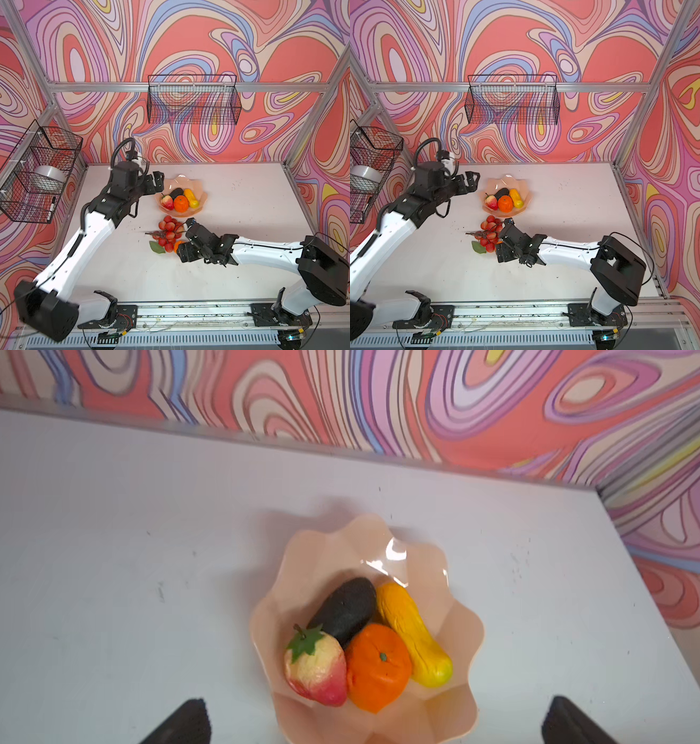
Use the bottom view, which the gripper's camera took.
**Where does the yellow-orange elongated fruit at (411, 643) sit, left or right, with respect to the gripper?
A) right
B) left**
A

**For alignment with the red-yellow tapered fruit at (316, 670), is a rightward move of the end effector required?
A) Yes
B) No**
B

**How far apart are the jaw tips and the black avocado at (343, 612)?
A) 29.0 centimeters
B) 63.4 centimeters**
A

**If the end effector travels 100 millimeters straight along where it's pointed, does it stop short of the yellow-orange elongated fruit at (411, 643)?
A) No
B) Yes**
B

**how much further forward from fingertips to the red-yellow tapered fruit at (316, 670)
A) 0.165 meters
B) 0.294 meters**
A

